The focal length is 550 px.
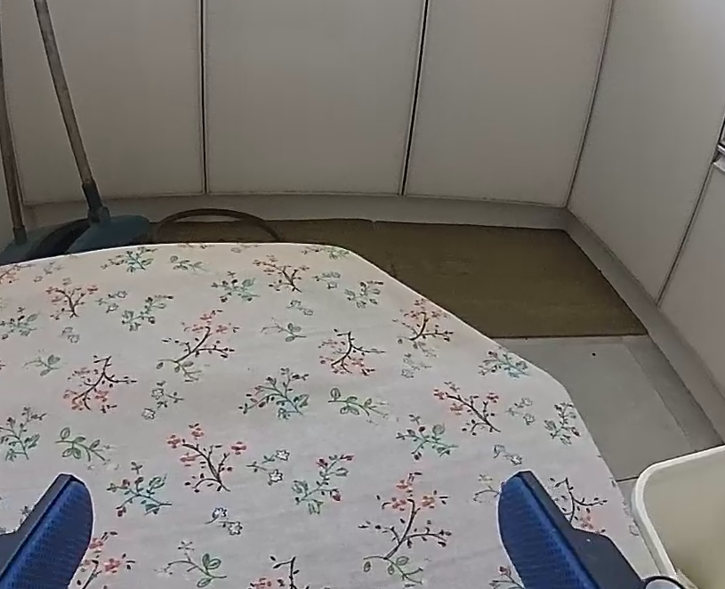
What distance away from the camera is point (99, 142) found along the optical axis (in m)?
0.941

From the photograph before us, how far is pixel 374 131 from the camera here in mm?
1046

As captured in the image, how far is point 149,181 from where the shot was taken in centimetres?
101.4

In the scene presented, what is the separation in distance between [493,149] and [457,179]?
10.0 cm

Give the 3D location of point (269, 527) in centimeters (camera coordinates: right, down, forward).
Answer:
(-5.4, 14.1, 30.8)

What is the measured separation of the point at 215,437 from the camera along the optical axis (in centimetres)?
36.1

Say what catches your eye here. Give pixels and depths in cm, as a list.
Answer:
- floral tablecloth (212,431): 36.5 cm

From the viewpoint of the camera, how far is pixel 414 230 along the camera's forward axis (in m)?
1.188

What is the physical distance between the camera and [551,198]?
120.2 cm

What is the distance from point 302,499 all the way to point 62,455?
0.168m

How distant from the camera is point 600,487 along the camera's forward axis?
0.357m

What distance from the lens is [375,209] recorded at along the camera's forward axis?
1170mm

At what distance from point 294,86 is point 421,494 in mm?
822

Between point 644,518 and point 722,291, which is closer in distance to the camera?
point 644,518

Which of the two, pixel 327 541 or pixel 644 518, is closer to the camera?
pixel 327 541

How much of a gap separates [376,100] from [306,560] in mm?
890

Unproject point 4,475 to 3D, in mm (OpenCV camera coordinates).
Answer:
(-240, 121, 299)

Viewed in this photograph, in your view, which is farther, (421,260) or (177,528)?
(421,260)
